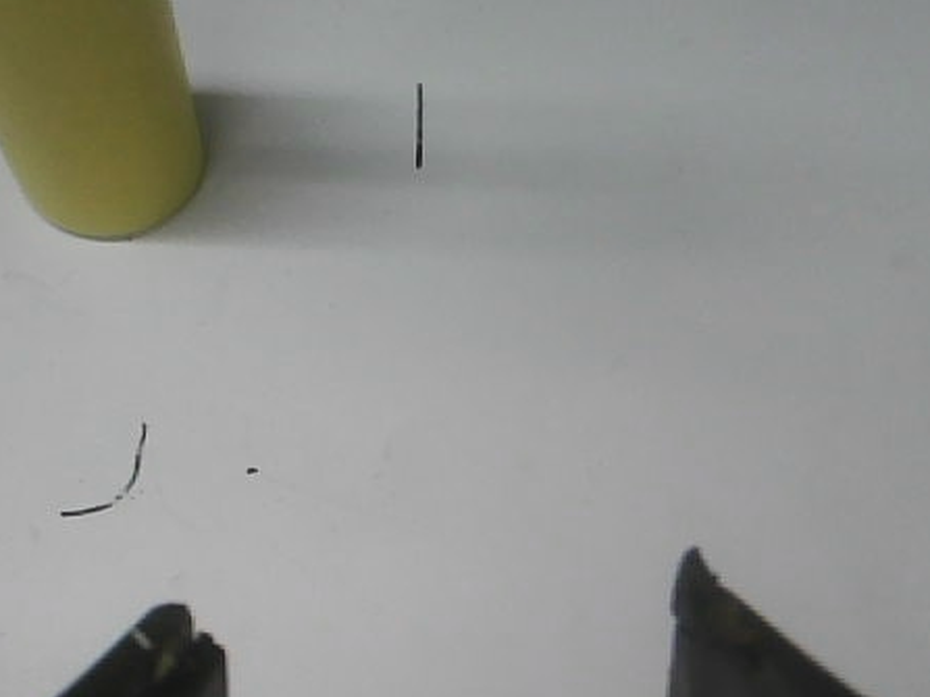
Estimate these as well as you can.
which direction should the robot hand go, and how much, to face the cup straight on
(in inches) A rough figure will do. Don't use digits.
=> left by four inches; up by three inches
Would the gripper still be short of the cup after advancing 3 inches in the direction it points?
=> yes
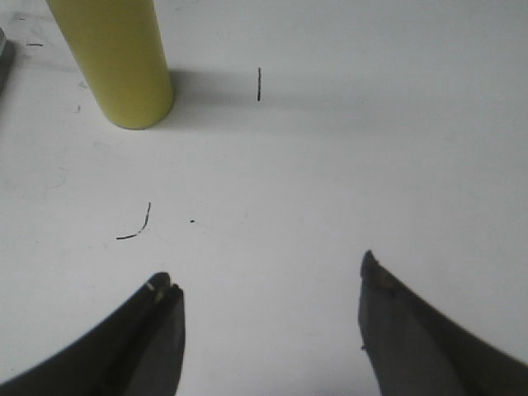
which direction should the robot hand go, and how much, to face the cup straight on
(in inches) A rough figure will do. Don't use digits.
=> left by four inches; up by three inches
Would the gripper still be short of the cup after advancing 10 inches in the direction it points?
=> no
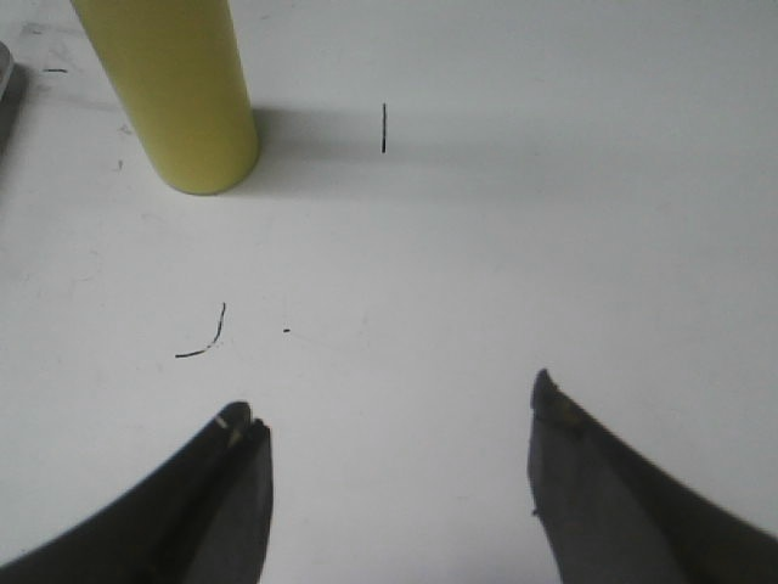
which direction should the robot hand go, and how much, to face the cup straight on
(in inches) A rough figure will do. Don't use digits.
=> left by four inches; up by three inches
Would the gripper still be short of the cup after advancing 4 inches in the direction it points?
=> yes
